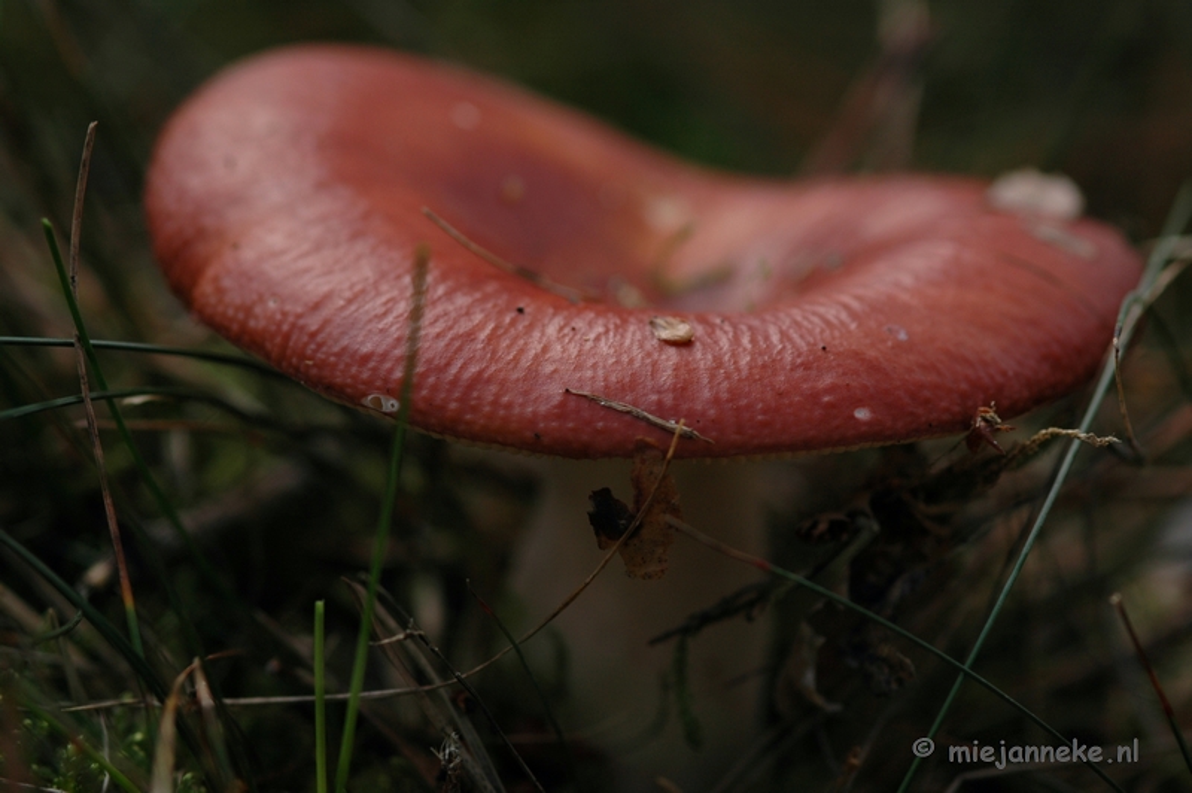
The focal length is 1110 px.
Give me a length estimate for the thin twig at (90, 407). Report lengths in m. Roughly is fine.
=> Measured end to end, the thin twig at (90, 407) is approximately 0.04 m.
